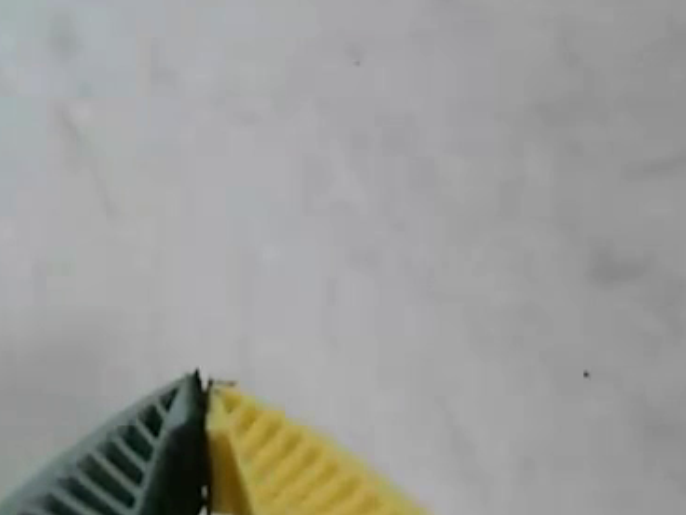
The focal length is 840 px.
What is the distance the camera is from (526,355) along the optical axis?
0.166 metres

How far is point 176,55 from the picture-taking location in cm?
18.3

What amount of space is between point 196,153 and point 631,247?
0.090 m

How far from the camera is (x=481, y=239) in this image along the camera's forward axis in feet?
0.564

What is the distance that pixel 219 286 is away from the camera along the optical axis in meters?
0.169

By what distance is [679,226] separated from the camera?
173mm

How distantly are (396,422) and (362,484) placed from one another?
0.058 metres

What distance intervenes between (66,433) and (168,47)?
0.086 meters

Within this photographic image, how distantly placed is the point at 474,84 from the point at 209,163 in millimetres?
58

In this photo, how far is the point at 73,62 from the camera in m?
0.183

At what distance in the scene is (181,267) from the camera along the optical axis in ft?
0.558

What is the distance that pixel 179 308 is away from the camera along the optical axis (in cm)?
16.8

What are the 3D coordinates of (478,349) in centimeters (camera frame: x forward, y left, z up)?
(16.6, -2.6, -1.8)

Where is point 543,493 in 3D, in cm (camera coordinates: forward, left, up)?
(15.9, -3.6, -4.3)

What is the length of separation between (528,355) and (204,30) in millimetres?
98

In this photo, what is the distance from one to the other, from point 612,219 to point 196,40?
0.095 metres

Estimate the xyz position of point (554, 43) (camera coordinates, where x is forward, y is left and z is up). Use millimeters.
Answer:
(184, -44, 45)

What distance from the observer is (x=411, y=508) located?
101mm
